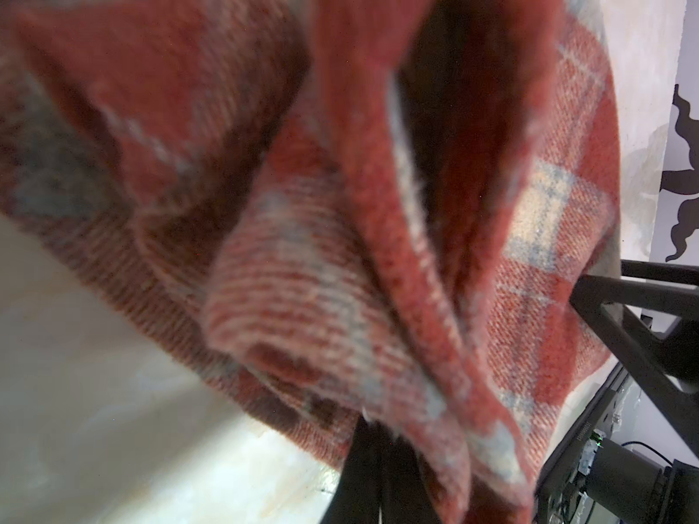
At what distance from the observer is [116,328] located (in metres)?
0.082

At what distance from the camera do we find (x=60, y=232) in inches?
2.74

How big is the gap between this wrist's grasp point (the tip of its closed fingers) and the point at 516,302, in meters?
0.072

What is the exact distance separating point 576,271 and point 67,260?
0.585 ft

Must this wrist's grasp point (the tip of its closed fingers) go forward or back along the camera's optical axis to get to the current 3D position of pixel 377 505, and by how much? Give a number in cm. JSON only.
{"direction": "back", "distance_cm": 3.6}

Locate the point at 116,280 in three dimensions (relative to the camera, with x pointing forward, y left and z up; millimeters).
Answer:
(75, 54, -4)

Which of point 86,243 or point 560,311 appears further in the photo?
point 560,311

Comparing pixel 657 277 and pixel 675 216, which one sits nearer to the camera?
pixel 657 277

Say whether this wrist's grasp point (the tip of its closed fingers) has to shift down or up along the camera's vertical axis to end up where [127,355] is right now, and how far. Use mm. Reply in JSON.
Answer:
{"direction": "up", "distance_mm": 25}

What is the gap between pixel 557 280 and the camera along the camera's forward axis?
123 millimetres

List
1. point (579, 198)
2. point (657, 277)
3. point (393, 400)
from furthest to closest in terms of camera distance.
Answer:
point (657, 277) > point (579, 198) > point (393, 400)

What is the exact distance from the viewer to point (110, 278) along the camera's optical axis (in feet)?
0.243

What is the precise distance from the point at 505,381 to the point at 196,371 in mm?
112

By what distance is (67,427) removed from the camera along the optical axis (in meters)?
0.081

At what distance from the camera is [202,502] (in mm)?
102

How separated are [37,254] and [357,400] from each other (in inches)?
3.03

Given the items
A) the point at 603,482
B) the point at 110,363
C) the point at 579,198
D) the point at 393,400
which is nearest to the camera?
the point at 393,400

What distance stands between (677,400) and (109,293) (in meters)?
0.205

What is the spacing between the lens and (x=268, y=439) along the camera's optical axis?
11.0cm

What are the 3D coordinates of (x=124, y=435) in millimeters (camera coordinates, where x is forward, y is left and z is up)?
(87, 60, -44)

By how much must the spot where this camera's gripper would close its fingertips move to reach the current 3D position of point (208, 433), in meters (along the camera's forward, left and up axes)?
(0.003, 0.052, -0.003)

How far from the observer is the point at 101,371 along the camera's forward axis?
0.082 metres

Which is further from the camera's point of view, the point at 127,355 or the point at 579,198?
the point at 579,198

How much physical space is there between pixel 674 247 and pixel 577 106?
1.775 feet

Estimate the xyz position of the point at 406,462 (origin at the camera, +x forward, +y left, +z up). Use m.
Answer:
(0.067, -0.013, -0.042)

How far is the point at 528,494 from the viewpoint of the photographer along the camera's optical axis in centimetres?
7.7

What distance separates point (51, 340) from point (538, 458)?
17.1cm
